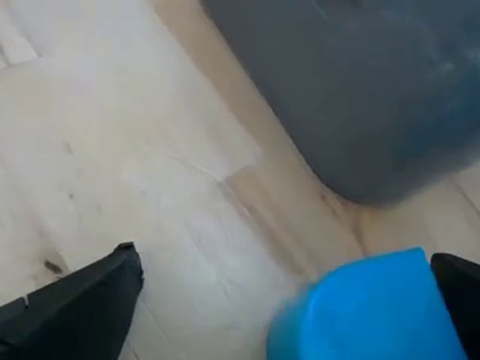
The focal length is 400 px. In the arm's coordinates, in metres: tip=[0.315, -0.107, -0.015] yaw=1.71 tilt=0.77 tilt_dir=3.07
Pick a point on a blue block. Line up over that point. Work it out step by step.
Blue block: pixel (378, 333)
Spot straight below the gripper: (285, 269)
Offset right in the picture ≈ 0.009 m
Offset up in the picture ≈ -0.018 m
Picture right, in the arm's axes = (cos(yaw), sin(yaw)) = (cos(1.71), sin(1.71)) = (-0.139, 0.990)
Picture up, in the arm's axes = (-sin(yaw), cos(yaw)) = (-0.990, -0.139)
Move = offset right × picture right + offset up × picture up = 0.009 × (-0.139, 0.990) + (-0.018) × (-0.990, -0.139) = (0.017, 0.011) m
Target = tip + move = (0.315, -0.107) + (0.017, 0.011) = (0.332, -0.096) m
Length of the move = √(0.017² + 0.011²) = 0.02025 m
Lined up before the move (within 0.02 m)? 0.02025 ≥ 0.02, so no
